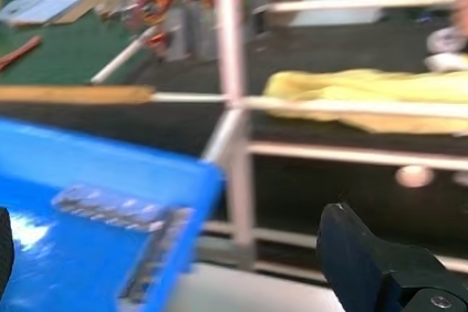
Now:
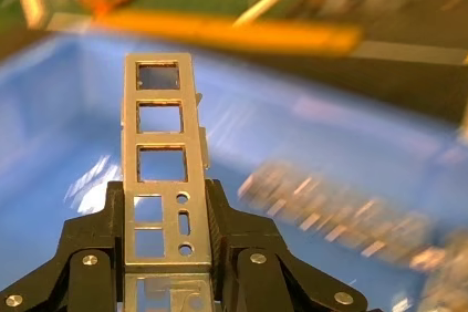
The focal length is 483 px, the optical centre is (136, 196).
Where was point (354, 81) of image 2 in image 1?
[149, 122]
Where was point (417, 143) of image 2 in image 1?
[142, 161]
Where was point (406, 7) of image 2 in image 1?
hidden
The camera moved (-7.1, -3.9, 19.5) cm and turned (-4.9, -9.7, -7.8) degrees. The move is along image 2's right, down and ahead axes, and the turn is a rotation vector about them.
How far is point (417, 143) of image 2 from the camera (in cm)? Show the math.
Same point in image 1: (142, 161)
Lens distortion: small
With the camera's turn undone = (142, 161) rotated by (4.9, 9.7, 7.8) degrees = (233, 125)
Shift in x = 233 - 417 = -184 px
Pixels from centre = 233 - 136 = 97 px
Depth = (focal length * move right - pixels from centre * move ahead) / shift = (483 * (-7.1) - 97 * 19.5) / (-184) = (-3429.3 - 1891.5) / (-184) = -5320.8 / (-184) = 28.9 cm
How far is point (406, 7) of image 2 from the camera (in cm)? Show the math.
Same point in image 1: hidden, so can't triangulate
Depth by eye ≈ 118.6 cm
